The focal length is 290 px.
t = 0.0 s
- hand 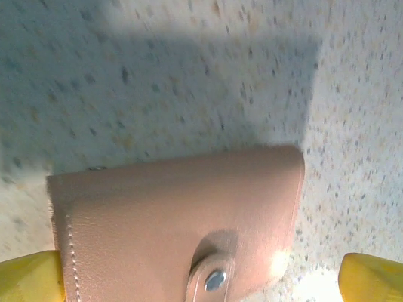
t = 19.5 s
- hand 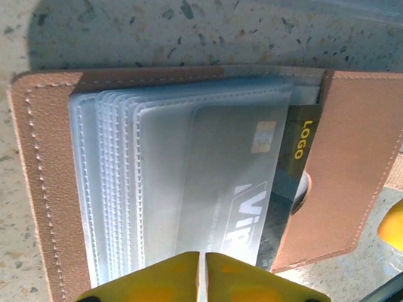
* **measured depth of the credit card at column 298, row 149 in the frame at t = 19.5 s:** 0.108 m
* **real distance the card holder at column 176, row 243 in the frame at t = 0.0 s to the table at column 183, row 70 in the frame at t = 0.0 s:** 0.067 m
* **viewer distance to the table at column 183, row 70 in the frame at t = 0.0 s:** 0.118 m
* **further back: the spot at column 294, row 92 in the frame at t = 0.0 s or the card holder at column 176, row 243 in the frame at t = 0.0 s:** the spot at column 294, row 92 in the frame at t = 0.0 s
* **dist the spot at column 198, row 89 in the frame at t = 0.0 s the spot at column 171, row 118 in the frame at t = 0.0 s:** 0.017 m
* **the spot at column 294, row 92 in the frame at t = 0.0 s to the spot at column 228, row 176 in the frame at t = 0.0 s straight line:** 0.069 m
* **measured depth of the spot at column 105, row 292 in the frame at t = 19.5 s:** 0.064 m
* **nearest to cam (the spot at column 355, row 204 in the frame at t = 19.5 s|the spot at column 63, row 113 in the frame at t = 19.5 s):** the spot at column 63, row 113 in the frame at t = 19.5 s
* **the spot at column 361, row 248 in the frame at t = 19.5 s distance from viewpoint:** 0.245 m
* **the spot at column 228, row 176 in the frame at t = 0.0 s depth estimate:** 0.111 m
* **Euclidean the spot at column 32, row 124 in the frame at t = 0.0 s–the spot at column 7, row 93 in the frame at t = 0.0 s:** 0.011 m
